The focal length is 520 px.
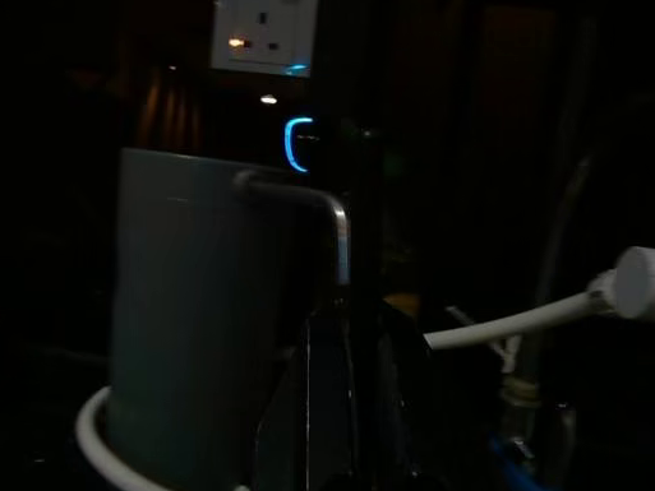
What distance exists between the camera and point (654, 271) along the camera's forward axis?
0.21m

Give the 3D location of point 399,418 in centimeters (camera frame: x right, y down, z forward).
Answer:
(0.9, 2.3, 6.9)

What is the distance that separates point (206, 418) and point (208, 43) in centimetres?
30.2

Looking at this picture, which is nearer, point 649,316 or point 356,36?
point 649,316

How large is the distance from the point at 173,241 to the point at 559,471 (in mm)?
281

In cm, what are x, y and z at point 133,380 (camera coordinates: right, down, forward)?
(-12.6, 8.8, 33.1)

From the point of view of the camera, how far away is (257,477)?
66mm

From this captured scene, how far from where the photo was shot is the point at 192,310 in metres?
0.32

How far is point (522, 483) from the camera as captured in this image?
33.5 centimetres

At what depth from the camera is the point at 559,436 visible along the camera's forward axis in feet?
1.07

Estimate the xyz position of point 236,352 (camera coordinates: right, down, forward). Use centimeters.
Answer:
(-6.1, 7.2, 34.7)

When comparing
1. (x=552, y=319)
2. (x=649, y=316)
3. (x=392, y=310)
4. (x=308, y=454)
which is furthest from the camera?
(x=552, y=319)

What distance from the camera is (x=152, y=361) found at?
327 millimetres

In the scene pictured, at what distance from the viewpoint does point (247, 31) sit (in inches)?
16.97

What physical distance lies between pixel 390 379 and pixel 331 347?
0.037ft

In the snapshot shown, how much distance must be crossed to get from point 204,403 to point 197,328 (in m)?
0.05

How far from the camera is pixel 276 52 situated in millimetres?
432

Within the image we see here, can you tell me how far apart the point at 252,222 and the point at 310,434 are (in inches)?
10.51

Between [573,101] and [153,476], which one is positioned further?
[573,101]

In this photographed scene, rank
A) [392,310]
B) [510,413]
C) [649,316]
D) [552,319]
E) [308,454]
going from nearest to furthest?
1. [308,454]
2. [392,310]
3. [649,316]
4. [552,319]
5. [510,413]

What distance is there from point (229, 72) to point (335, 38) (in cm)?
9.4

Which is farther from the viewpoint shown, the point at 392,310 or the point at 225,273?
the point at 225,273

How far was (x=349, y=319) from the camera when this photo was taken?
3.27 inches
